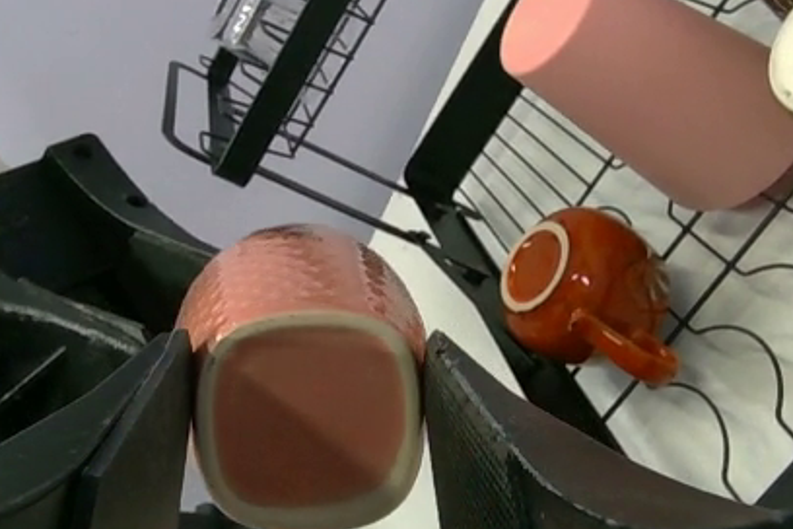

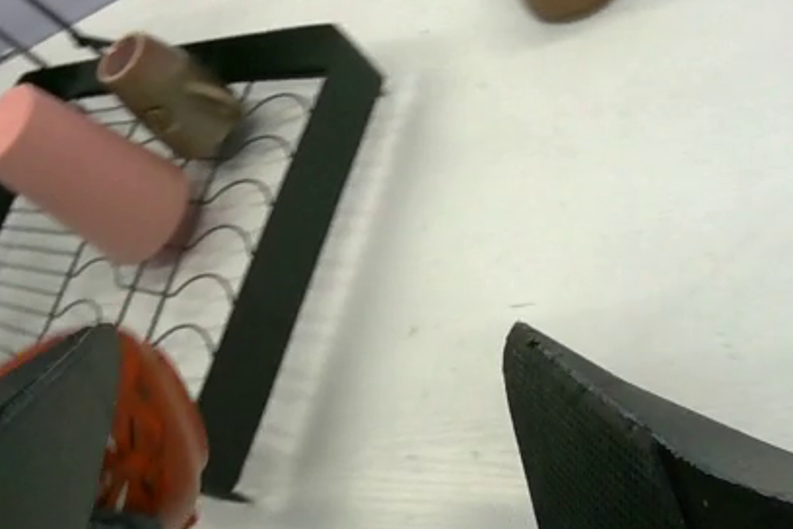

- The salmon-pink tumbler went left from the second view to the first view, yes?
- no
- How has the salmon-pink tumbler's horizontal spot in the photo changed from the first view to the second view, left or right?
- left
